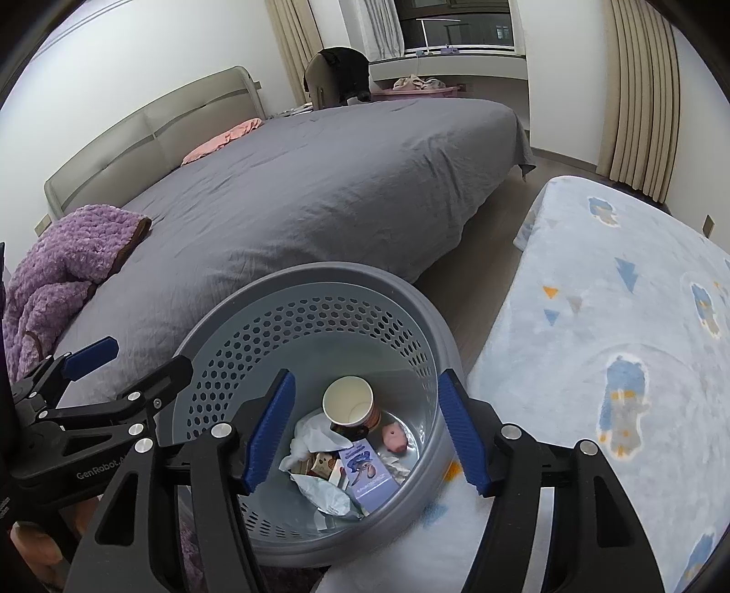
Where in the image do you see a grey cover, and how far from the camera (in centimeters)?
(342, 182), 42.4 centimeters

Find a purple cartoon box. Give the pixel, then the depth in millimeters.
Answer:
(370, 474), 261 millimeters

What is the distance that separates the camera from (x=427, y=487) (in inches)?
4.91

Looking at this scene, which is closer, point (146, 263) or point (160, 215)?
point (146, 263)

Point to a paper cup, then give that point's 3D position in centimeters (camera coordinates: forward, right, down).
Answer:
[349, 401], at (37.1, -2.4, 12.3)

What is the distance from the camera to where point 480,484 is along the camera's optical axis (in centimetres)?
6.3

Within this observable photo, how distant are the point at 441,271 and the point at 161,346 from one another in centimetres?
85.3

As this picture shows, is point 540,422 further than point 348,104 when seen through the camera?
No

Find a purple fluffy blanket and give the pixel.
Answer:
(69,260)

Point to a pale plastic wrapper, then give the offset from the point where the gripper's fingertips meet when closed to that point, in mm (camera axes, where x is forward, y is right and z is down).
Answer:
(326, 497), offset (167, -52, 199)

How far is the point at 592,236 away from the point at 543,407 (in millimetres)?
244

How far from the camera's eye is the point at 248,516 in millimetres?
180

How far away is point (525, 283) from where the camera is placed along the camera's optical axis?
0.746ft

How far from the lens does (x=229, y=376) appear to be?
0.959ft

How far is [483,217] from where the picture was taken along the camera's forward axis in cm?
111.4

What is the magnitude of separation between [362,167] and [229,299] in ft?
1.083

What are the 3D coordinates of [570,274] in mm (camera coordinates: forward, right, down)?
(222, 202, -36)

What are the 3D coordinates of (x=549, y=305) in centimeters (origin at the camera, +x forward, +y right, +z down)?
(20.6, 15.8, -0.5)

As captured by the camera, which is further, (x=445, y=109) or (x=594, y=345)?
(x=445, y=109)

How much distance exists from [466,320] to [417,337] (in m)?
0.611

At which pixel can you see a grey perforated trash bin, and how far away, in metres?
[329,273], 0.274 metres

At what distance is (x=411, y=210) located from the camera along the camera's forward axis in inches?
20.27

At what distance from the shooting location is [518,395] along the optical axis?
16.5 centimetres
